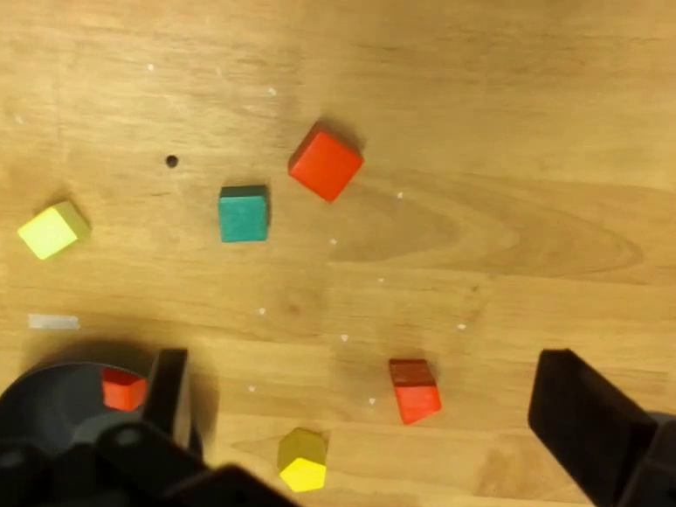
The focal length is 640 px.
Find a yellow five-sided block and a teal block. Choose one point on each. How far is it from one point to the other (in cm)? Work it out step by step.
Yellow five-sided block: at (58, 228), depth ≈ 45.4 cm
Teal block: at (244, 206), depth ≈ 44.2 cm
Difference in the image plane ≈ 13.3 cm
Depth difference = 45.4 - 44.2 = 1.2 cm
Total distance = √(difference in the image plane² + depth difference²) = √(13.3² + 1.2²) = 13.4 cm
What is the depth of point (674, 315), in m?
0.507
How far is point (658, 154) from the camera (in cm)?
44.5
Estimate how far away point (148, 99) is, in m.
0.438
